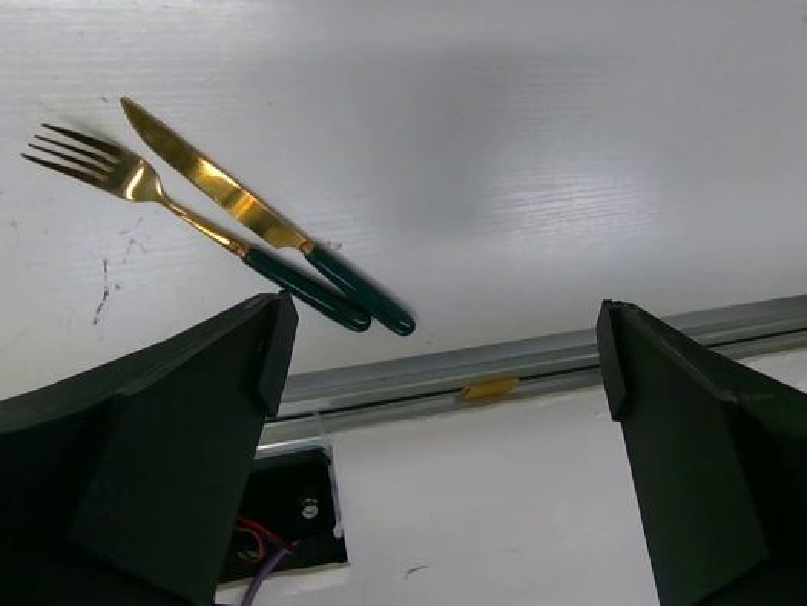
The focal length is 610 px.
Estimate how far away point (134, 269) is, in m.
0.317
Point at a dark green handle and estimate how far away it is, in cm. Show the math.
Position in the image: (324, 299)
Opposite edges: (247, 252), (367, 326)
Size in pixels = sqrt((367 - 247)**2 + (326 - 252)**2) = 141 px
Real size ~ 8.0 cm
Distance from the camera = focal length * real size / size in pixels = 610 * 8.0 / 141 = 34.6 cm
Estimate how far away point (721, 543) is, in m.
0.084
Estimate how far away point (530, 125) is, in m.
0.338
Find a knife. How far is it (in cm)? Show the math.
Position in the image: (198, 169)
Opposite edges: (126, 115), (412, 332)
Size in pixels = sqrt((412 - 126)**2 + (332 - 115)**2) = 359 px
Real size ~ 19.0 cm
Distance from the camera = focal length * real size / size in pixels = 610 * 19.0 / 359 = 32.3 cm
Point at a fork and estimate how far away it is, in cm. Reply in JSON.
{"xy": [120, 172], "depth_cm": 29.4}
